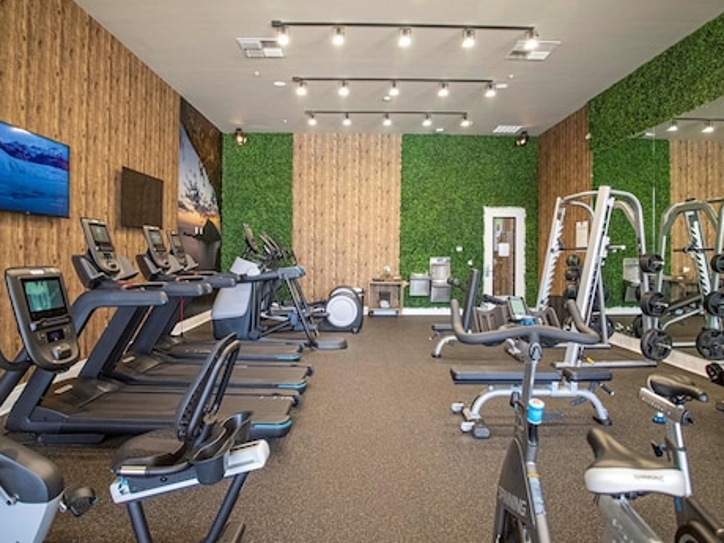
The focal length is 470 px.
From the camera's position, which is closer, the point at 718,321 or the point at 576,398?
the point at 576,398

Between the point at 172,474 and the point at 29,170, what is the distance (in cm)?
342

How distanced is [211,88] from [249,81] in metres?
0.76

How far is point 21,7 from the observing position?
12.6ft

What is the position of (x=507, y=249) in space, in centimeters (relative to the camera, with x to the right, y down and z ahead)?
(306, -48, 993)

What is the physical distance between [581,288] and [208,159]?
6.95m

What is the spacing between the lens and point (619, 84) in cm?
660

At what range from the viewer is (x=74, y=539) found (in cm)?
220

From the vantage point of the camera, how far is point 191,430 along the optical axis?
1.78 metres

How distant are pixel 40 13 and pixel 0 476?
4.04m

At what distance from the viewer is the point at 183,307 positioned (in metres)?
7.57

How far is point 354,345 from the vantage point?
263 inches

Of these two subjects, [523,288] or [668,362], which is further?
[523,288]

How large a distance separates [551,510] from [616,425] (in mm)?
1564

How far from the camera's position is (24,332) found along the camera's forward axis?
219cm

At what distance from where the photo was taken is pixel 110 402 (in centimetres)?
351

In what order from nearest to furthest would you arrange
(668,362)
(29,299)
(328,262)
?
(29,299)
(668,362)
(328,262)

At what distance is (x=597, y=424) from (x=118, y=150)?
563 cm

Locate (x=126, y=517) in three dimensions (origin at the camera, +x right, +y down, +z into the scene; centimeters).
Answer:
(-116, 121, 239)

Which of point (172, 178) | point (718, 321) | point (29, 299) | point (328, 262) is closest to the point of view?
point (29, 299)

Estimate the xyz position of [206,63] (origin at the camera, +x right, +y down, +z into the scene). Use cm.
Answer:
(-199, -268, 598)

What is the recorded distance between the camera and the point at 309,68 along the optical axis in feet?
20.0

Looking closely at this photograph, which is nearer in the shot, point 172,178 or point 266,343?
point 266,343
